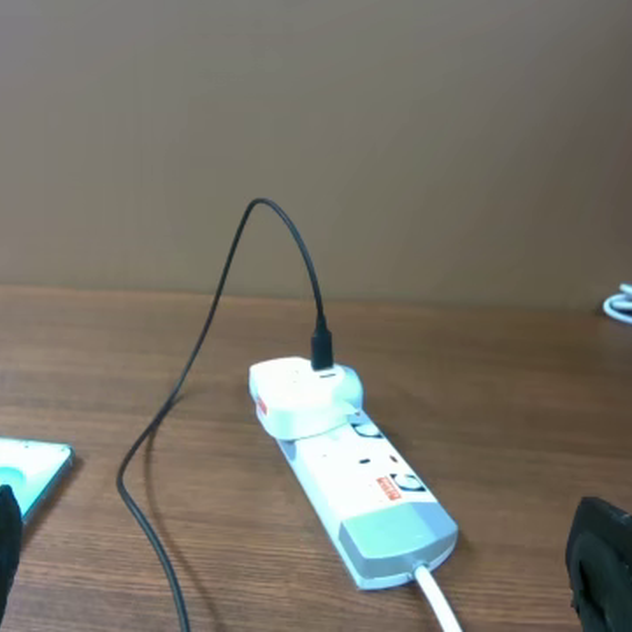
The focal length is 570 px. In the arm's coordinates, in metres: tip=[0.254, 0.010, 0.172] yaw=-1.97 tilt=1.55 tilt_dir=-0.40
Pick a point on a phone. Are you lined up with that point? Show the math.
Phone: at (25, 464)
Where the gripper would land, going straight down: below the image
Gap right in the image ≈ -0.170 m
Gap up in the image ≈ 0.219 m
Image right, in the arm's axes = (cos(yaw), sin(yaw)) = (cos(-1.97), sin(-1.97)) = (-0.389, -0.921)
Image up, in the arm's axes = (-sin(yaw), cos(yaw)) = (0.921, -0.389)
Move = gap right * image right + gap up * image up = -0.170 * (-0.389, -0.921) + 0.219 * (0.921, -0.389) = (0.268, 0.071) m
New position = tip + move = (0.254, 0.010) + (0.268, 0.071) = (0.522, 0.081) m
Length of the move = sqrt(0.268^2 + 0.071^2) = 0.277 m
Lined up (within 0.02 m)? 0.277 >= 0.02, so no
